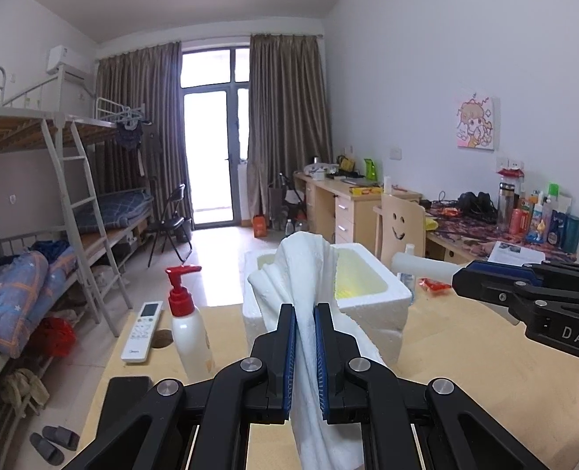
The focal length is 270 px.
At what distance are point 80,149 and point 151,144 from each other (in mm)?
1712

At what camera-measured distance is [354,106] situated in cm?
274.3

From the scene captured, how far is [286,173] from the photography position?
3619mm

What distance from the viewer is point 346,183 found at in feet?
7.813

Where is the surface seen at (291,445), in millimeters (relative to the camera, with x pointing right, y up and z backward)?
(-1, -245, -246)

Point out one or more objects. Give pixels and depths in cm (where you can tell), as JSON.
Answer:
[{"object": "crumpled white foam sheet", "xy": [301, 287], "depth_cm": 12.1}, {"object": "white styrofoam box", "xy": [368, 295]}, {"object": "remote", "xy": [143, 331], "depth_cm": 42.6}, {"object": "black phone", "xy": [124, 389], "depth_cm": 29.9}, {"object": "lotion pump bottle", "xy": [186, 331], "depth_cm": 26.3}]

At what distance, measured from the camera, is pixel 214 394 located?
0.065m

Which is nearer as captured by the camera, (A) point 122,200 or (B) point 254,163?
(A) point 122,200

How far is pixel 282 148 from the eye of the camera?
3.541 m

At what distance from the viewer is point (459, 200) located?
3.937 feet

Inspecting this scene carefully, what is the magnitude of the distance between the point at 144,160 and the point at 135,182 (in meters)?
0.537

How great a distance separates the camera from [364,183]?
2.293 meters

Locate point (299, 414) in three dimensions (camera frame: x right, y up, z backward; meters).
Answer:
(0.003, -0.073, -0.093)

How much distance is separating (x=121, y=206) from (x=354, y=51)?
320.0 centimetres

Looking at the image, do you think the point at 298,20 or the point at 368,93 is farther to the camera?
the point at 298,20

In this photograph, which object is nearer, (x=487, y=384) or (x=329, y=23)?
(x=487, y=384)

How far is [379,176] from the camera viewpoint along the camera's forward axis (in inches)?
96.50

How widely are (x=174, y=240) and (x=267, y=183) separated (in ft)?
4.679
